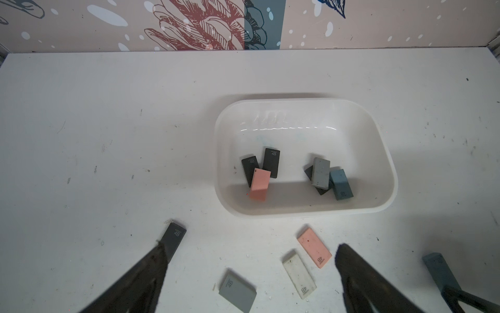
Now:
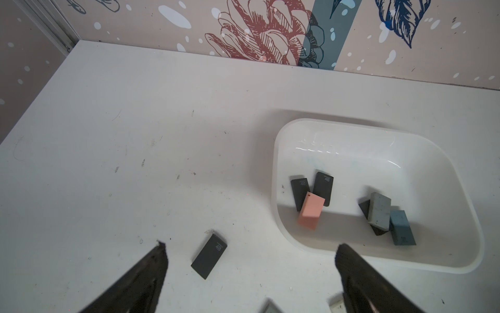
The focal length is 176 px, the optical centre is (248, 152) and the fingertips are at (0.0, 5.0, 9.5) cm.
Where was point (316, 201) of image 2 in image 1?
[262, 175]
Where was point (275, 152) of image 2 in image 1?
[217, 138]
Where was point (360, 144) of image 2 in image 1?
[300, 116]
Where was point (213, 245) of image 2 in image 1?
[171, 233]
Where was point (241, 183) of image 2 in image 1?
[194, 172]
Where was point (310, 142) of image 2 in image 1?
[255, 122]
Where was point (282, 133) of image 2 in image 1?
[221, 118]
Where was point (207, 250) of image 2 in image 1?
[166, 237]
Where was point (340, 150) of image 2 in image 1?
[285, 125]
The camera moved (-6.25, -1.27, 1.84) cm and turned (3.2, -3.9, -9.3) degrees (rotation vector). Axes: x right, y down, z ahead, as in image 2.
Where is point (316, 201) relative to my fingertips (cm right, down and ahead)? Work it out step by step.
Match in image 1: (262, 175)
Lens distortion: small
Corrected for the turn = (262, 175) rotated by (-3.2, 3.9, 9.3) degrees = (269, 188)
Shift in x = 269 − 316 = -47 px
Pixels from centre = 269 − 248 = 21 px
Depth = (focal length × move right − pixels from centre × move ahead) / shift = (176 × (-6.25) − 21 × 1.84) / (-47) = (-1100 − 38.64) / (-47) = -1138.64 / (-47) = 24.2 cm
Right of the camera ≈ 9.3 cm
Down from the camera ≈ 6.3 cm
From the fingertips = (right, down, depth) − fingertips = (9.3, 6.3, 24.2) − (0.0, 5.0, 9.5) = (9.3, 1.3, 14.7) cm
Would closing now pinch that exact spot? no
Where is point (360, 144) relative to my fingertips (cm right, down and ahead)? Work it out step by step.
Match in image 1: (300, 116)
Lens distortion: small
Corrected for the turn = (300, 116) rotated by (-3.2, 3.9, 9.3) degrees = (317, 135)
Shift in x = 317 − 360 = -43 px
Pixels from centre = 317 − 248 = 69 px
Depth = (focal length × move right − pixels from centre × move ahead) / shift = (176 × (-6.25) − 69 × 1.84) / (-43) = (-1100 − 126.96) / (-43) = -1226.96 / (-43) = 28.5 cm
Right of the camera = (x − centre x) × depth / focal length = (360 − 248) × 28.5 / 176 = 18.1 cm
Down from the camera = (y − centre y) × depth / focal length = (144 − 152) × 28.5 / 176 = -1.3 cm
From the fingertips = (right, down, depth) − fingertips = (18.1, -1.3, 28.5) − (0.0, 5.0, 9.5) = (18.1, -6.3, 19.0) cm
Would closing now pinch that exact spot? no
